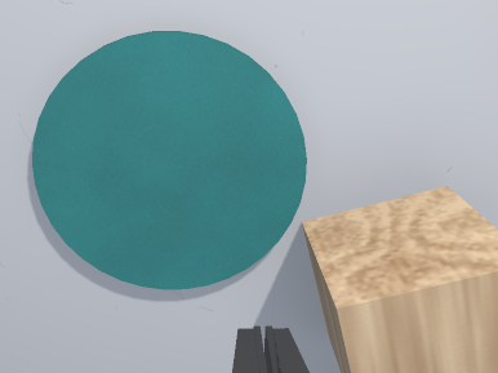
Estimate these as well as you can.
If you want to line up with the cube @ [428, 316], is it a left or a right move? right
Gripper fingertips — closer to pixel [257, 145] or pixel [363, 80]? pixel [257, 145]
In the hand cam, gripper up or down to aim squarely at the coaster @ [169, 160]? up
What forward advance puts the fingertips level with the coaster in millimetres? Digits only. 67
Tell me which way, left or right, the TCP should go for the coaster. left
